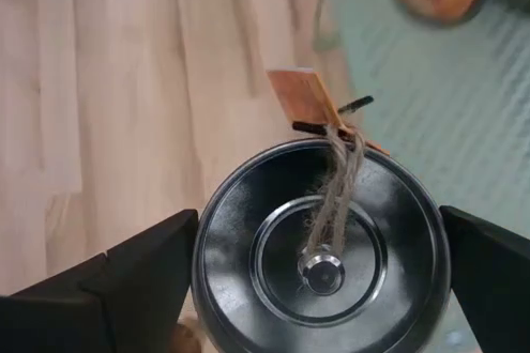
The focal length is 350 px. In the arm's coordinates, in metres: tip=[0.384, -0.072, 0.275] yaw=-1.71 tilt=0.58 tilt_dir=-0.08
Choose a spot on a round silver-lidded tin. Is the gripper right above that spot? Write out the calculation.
Round silver-lidded tin: pixel (319, 249)
Spot straight below the gripper: (318, 223)
Error right in the image: about -0.001 m
Error up in the image: about -0.008 m
Image right, in the arm's axes = (cos(yaw), sin(yaw)) = (cos(-1.71), sin(-1.71)) = (-0.139, -0.990)
Image up, in the arm's axes = (-sin(yaw), cos(yaw)) = (0.990, -0.139)
Move = error right * image right + error up * image up = -0.001 * (-0.139, -0.990) + (-0.008) * (0.990, -0.139) = (-0.008, 0.002) m
Goal = tip + move = (0.384, -0.072) + (-0.008, 0.002) = (0.376, -0.070) m
Length of the move = sqrt((-0.008)^2 + 0.002^2) = 0.008 m
Lined up (within 0.02 m)? 0.008 < 0.02, so yes
